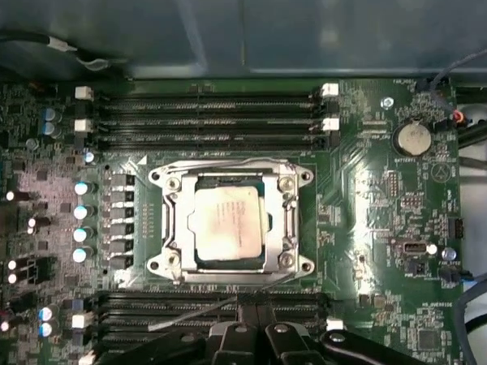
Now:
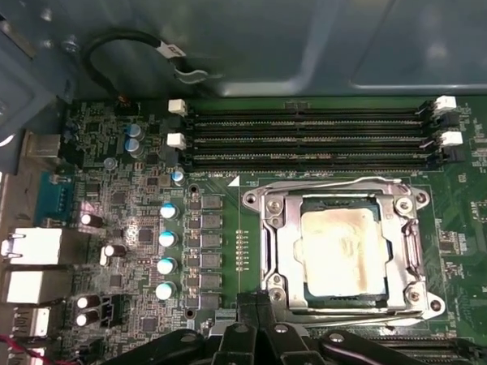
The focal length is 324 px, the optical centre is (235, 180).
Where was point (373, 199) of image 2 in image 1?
[261, 177]
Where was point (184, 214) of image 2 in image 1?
[99, 189]
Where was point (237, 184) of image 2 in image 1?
[144, 163]
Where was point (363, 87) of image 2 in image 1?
[260, 71]
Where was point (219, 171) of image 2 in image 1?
[129, 151]
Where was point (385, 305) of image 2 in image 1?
[261, 267]
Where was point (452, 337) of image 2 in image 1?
[317, 292]
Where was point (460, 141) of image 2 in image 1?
[337, 127]
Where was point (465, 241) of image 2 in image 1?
[340, 214]
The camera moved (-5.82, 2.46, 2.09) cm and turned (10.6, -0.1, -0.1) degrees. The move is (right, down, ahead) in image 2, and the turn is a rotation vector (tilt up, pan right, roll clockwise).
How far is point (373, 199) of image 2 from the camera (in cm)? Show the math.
In image 1: (261, 177)
Lens distortion: small
Without the rotation = (261, 177) rotated by (-10.6, 0.1, 0.1) degrees = (262, 238)
Shift in x = 262 - 373 = -111 px
Pixels from centre = 262 - 235 = 27 px
Depth = (focal length · move right - pixels from centre · move ahead) / shift = (324 · (-5.82) - 27 · 2.09) / (-111) = (-1885.68 - 56.43) / (-111) = -1942.11 / (-111) = 17.5 cm
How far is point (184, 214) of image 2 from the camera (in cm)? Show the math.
In image 1: (99, 189)
Lens distortion: small
Without the rotation = (99, 189) rotated by (-10.6, 0.1, 0.1) degrees = (97, 250)
Shift in x = 97 - 184 = -87 px
Pixels from centre = 97 - 235 = -138 px
Depth = (focal length · move right - pixels from centre · move ahead) / shift = (324 · (-5.82) - (-138) · 2.09) / (-87) = (-1885.68 - (-288.42)) / (-87) = -1597.26 / (-87) = 18.4 cm
